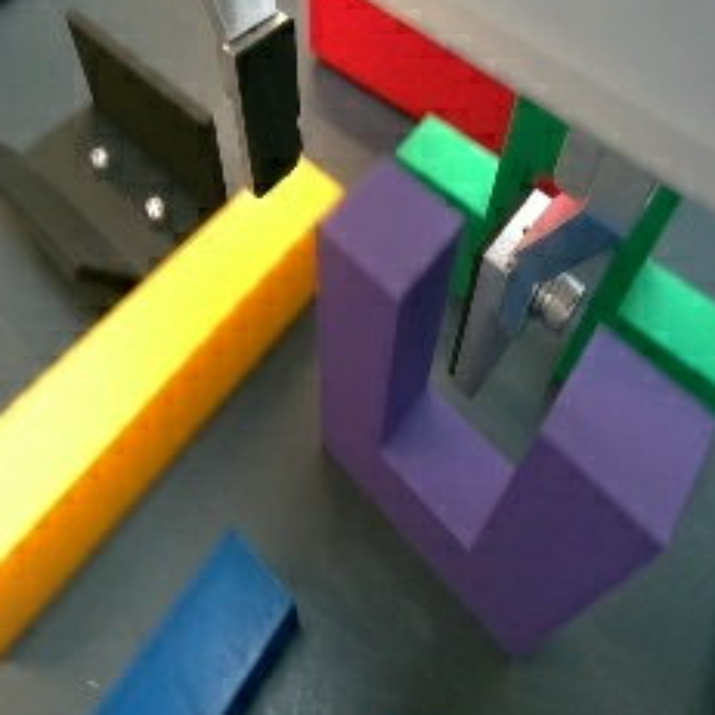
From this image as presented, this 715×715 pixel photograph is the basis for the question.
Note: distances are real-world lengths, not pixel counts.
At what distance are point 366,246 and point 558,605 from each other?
0.306ft

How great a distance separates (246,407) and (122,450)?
57 millimetres

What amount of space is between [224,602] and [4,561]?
0.073 meters

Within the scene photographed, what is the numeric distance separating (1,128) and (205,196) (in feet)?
0.513

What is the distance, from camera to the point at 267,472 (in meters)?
0.206

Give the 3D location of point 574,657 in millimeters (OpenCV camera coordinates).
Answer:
(80, 84, 181)

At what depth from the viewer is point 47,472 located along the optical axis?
164 millimetres

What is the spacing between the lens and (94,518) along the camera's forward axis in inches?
7.11

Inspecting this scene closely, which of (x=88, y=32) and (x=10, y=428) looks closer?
(x=10, y=428)

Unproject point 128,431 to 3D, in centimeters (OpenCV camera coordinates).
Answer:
(-8.5, 2.1, 17.6)

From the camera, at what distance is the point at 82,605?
0.180m

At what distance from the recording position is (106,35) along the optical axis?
25.9cm

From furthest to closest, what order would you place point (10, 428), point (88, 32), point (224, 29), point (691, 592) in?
point (88, 32) > point (691, 592) > point (10, 428) > point (224, 29)

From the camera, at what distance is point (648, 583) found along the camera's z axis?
0.637 ft

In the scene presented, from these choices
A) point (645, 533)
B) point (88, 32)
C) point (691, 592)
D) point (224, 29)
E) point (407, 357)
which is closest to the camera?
point (645, 533)

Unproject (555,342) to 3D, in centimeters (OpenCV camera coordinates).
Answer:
(9.8, -0.6, 24.3)

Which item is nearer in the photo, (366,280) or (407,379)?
(366,280)

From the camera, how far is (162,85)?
0.241 metres

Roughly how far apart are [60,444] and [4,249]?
0.140m

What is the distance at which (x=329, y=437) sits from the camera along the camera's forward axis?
203 mm

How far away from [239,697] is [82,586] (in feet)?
0.255

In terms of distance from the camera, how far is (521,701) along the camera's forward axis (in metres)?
0.174
